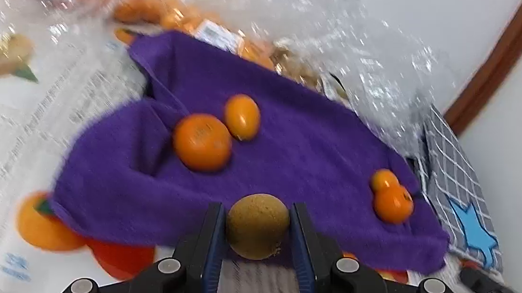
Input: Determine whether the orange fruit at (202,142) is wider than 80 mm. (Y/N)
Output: N
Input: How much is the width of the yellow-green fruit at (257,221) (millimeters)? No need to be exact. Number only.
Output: 23
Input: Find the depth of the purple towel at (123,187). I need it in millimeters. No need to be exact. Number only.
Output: 135
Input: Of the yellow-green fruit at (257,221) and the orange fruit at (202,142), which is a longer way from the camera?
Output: orange fruit
